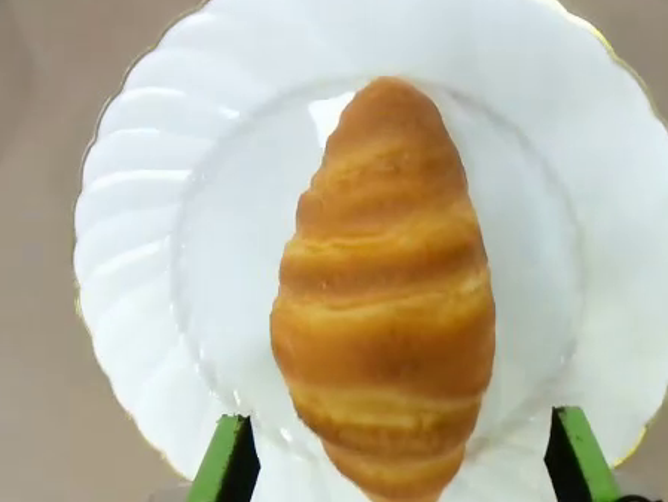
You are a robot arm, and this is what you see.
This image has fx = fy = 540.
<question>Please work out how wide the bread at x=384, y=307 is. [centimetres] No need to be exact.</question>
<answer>Looks like 6cm.</answer>
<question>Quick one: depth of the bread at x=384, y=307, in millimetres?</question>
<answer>Roughly 140mm.</answer>
